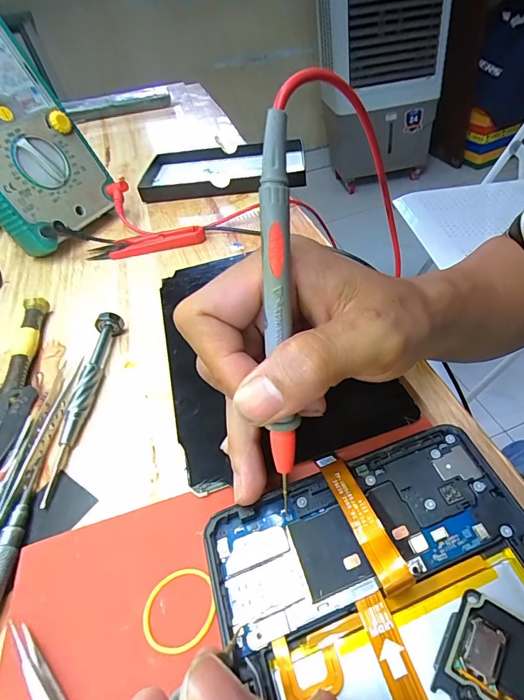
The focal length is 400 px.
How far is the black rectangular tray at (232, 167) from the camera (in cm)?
45.5
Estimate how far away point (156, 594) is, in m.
0.149
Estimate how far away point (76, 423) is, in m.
0.225
